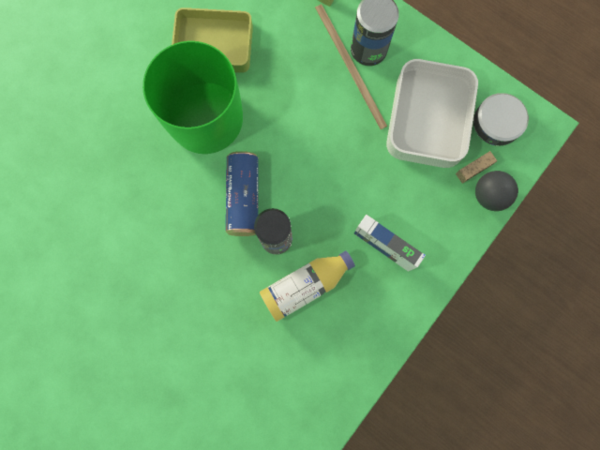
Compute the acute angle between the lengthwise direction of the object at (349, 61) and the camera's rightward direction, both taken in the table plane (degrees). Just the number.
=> 64
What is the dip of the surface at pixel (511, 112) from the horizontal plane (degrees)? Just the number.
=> 0
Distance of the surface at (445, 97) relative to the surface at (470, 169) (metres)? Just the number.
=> 0.14
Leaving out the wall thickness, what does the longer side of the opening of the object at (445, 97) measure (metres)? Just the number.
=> 0.16
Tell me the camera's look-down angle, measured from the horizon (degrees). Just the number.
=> 80
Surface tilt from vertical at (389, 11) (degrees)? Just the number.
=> 90
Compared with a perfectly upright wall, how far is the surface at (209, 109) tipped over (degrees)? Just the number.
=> 90
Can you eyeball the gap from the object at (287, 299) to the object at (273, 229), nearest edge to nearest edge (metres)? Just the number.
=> 0.04
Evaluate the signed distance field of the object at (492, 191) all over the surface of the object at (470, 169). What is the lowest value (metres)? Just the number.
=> 0.01
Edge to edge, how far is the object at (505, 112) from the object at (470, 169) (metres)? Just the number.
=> 0.02
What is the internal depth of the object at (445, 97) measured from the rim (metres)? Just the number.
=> 0.04
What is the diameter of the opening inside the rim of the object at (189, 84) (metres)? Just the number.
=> 0.14
